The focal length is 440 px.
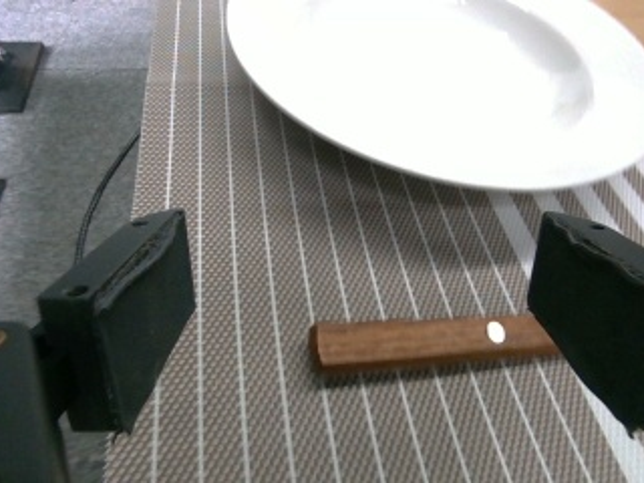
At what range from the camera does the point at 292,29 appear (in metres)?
0.213

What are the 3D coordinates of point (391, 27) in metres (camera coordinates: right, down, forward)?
(0.041, -0.128, 0.258)

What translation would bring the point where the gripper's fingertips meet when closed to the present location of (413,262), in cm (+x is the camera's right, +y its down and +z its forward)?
(2.3, 0.6, 6.0)

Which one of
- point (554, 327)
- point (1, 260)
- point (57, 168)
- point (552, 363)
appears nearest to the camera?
point (554, 327)

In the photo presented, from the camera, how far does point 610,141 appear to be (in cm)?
17.7

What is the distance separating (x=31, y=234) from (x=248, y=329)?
105.5 cm

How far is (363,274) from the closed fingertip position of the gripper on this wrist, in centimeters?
5.6

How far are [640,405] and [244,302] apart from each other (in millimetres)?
117

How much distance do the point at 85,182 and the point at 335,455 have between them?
3.774 ft

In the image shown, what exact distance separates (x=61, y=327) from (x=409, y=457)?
10.5 cm

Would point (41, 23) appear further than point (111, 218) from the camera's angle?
Yes

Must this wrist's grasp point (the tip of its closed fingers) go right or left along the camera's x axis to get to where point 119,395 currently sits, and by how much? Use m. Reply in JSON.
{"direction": "left", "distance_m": 0.046}

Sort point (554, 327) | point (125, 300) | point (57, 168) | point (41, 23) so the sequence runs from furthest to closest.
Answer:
point (41, 23) → point (57, 168) → point (554, 327) → point (125, 300)

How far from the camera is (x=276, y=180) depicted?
0.623 ft

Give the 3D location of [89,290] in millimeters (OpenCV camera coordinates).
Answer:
(-35, 7, 67)

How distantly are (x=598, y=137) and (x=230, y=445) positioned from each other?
0.185 meters

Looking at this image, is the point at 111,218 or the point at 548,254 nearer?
the point at 548,254

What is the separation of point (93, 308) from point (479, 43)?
0.266 m

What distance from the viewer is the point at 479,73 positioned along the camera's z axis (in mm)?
244

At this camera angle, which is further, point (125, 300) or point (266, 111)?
point (266, 111)

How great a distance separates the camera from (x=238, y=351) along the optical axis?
144 millimetres

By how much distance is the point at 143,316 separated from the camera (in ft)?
0.259

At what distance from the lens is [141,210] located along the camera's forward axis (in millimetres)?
173

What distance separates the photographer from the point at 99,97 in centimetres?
128.0

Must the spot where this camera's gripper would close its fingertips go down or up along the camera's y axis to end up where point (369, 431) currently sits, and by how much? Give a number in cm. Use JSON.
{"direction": "down", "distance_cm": 5.6}

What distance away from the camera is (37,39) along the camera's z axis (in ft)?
4.679

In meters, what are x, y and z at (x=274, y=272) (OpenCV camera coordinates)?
(-0.017, 0.012, 0.163)
